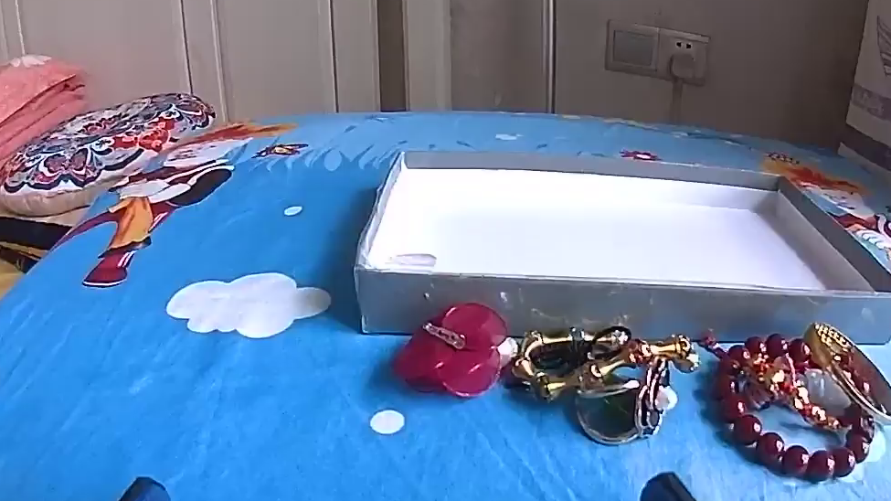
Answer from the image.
In this photo, the way the red flower brooch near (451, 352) must go, left or right, to reach the patterned pillow near (60, 170) is left.
Vertical direction in the photo, the patterned pillow near (60, 170) to the red flower brooch: down.
the depth move for the red flower brooch to reach the patterned pillow near (60, 170), relative to the camera, is farther
